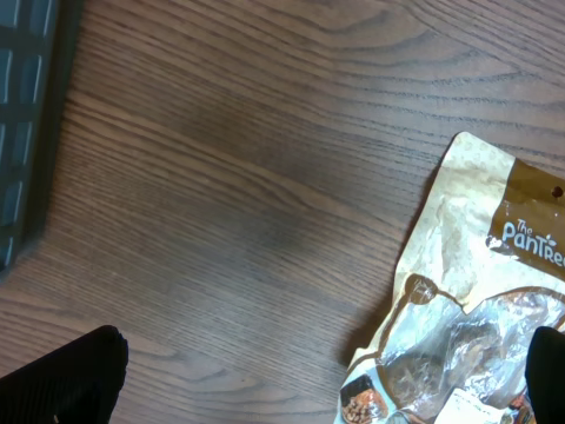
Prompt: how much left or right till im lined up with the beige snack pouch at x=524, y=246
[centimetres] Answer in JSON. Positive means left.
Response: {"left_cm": -13.0}

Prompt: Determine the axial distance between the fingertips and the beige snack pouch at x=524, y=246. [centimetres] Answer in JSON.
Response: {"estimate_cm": 13.9}

